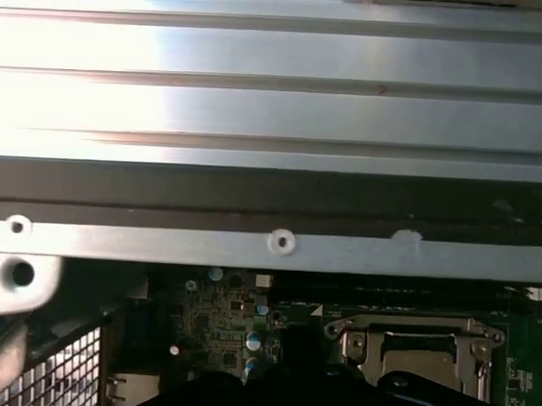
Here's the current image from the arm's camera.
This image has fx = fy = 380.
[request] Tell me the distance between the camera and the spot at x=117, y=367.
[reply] 19.4 centimetres
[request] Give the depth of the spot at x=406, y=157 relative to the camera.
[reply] 24.5 centimetres
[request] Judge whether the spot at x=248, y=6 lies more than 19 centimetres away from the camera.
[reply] yes
